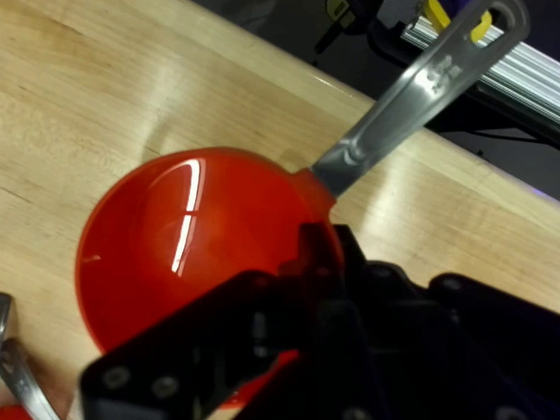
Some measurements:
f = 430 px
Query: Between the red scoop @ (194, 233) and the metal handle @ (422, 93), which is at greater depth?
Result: the red scoop
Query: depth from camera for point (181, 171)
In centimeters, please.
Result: 17.1 centimeters
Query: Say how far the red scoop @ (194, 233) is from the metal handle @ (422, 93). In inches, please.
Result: 3.9 inches
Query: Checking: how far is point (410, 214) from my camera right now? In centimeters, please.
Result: 28.1 centimeters
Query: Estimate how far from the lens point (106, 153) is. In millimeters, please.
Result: 259 millimeters
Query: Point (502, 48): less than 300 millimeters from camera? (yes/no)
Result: yes
